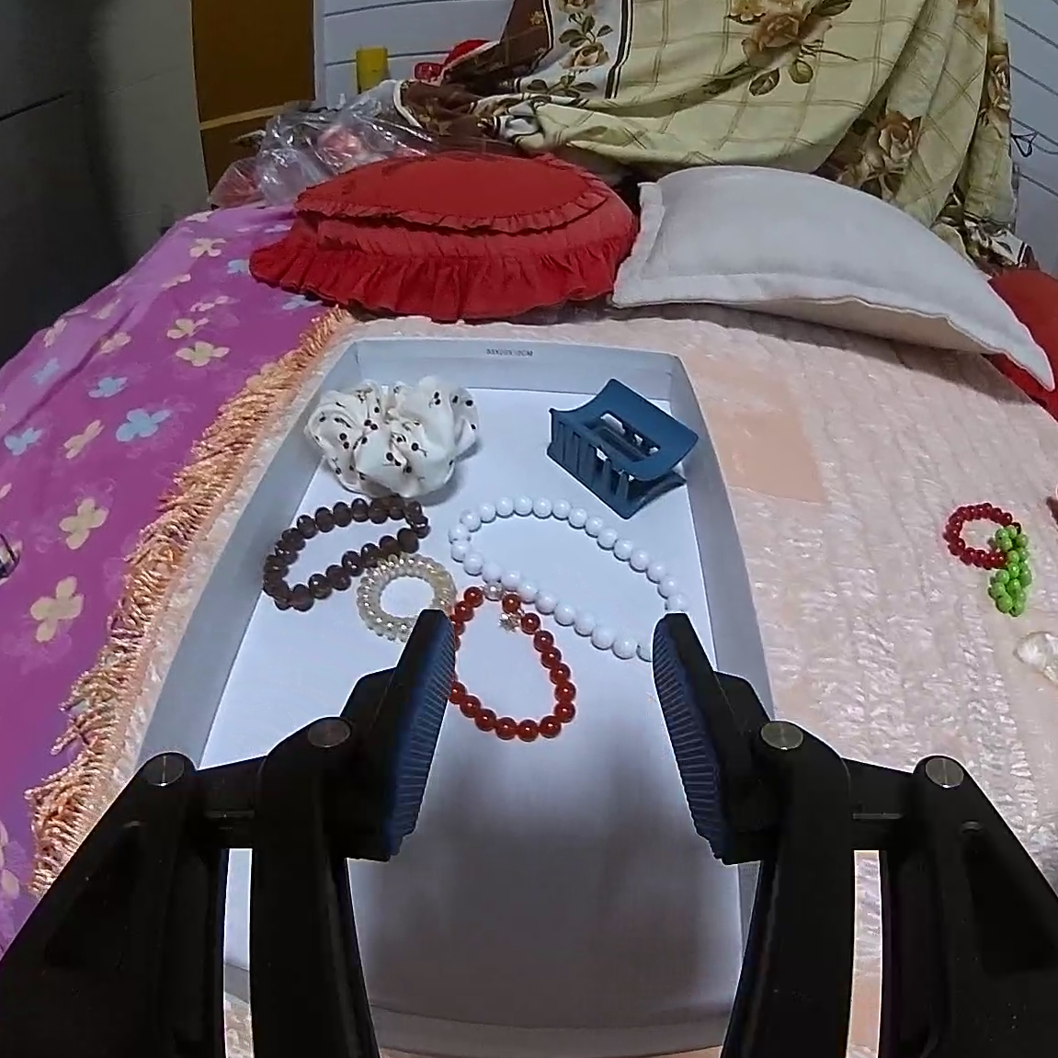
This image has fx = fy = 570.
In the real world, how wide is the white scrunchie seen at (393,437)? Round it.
Approximately 8 centimeters

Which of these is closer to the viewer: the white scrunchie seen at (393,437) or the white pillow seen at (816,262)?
The white scrunchie

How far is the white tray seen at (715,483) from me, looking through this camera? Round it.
Approximately 26 centimeters

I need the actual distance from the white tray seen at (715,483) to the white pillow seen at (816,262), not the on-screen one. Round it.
Approximately 27 centimeters

